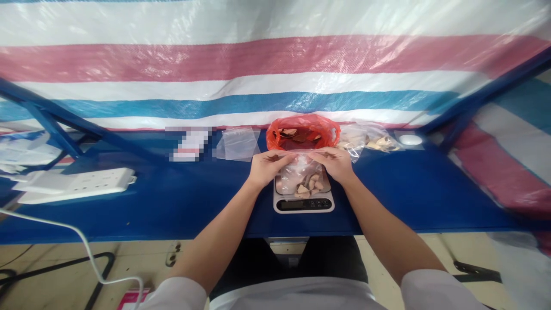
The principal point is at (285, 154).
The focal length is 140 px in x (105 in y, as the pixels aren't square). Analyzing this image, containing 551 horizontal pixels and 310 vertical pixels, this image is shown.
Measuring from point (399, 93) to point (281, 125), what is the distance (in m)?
0.354

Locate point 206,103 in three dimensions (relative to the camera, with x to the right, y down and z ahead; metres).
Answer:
(-0.210, -0.179, 0.362)

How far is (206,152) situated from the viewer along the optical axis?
17.52 inches

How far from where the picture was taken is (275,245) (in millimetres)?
820

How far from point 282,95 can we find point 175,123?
367 millimetres

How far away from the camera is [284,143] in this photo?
439mm

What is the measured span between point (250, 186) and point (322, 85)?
1.167 feet

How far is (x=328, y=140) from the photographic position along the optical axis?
399 millimetres

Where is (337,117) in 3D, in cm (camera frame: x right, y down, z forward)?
(16.8, -16.2, 44.5)

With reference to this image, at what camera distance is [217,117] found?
0.436 m

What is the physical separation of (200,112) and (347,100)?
41.7 centimetres

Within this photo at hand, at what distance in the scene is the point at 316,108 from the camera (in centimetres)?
40.4

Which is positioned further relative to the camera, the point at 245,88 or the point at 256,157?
the point at 245,88

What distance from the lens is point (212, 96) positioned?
33.8cm

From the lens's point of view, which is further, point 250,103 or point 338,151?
point 250,103

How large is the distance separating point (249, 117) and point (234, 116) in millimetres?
49

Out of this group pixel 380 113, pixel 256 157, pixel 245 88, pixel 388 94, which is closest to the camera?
pixel 256 157

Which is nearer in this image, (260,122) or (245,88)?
(245,88)

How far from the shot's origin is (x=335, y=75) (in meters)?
0.314

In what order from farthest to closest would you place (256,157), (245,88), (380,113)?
(380,113), (245,88), (256,157)

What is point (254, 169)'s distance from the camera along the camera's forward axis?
284mm

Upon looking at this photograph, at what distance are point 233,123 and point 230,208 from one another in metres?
0.344

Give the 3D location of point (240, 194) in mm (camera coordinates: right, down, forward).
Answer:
(-86, 101, 263)
